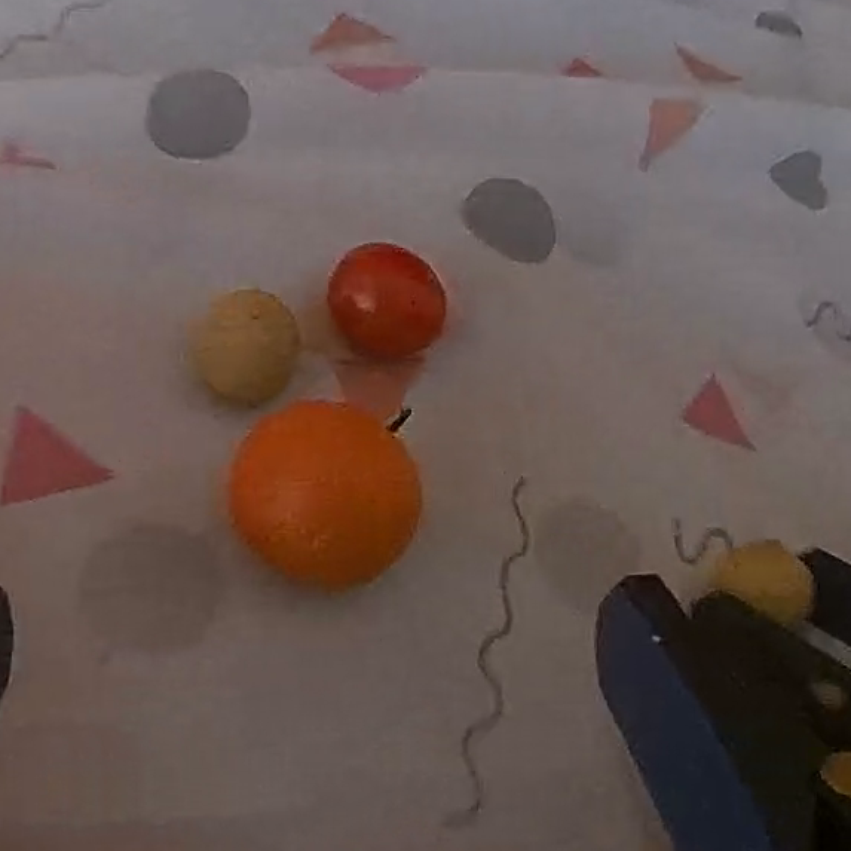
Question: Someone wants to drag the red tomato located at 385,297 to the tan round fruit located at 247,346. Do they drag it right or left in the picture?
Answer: Left

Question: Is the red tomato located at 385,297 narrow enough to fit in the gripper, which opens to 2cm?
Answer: Nope

